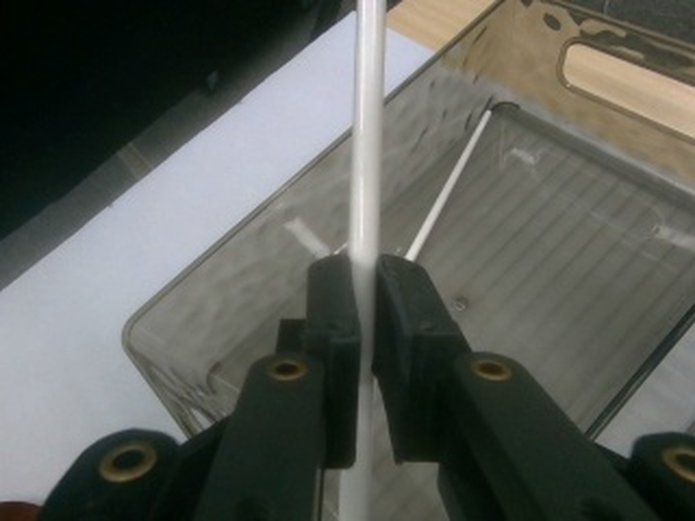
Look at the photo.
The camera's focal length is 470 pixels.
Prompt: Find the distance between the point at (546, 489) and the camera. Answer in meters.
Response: 0.047

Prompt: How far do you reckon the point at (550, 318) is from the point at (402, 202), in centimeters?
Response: 10.4

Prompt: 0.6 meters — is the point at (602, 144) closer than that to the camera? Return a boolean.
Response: True

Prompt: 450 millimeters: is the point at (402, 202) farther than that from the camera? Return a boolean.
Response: False

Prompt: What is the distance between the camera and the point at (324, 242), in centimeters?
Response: 26.6

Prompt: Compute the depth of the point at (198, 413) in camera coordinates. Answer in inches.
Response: 8.2

